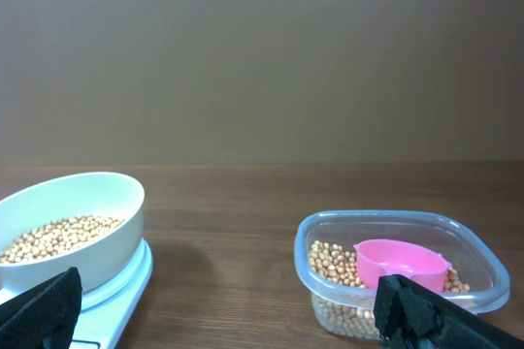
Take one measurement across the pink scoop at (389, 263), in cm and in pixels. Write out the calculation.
Physical size ≈ 7.3 cm
Edge pixels: (357, 262), (447, 267)
Size in the image = sqrt((447 - 357)^2 + (267 - 262)^2) = 90 px
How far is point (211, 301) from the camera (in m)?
0.326
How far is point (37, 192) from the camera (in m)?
0.369
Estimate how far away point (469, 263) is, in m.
0.275
